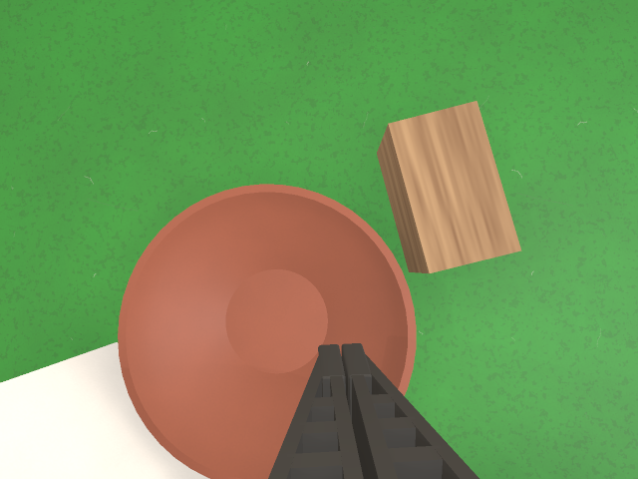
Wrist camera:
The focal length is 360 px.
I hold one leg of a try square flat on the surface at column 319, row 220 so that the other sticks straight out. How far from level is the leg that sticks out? 42°
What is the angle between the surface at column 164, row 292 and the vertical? 45°
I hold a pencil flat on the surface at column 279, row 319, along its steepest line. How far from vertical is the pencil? 90°
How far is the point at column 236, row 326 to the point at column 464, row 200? 12 centimeters
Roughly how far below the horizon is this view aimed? 85°
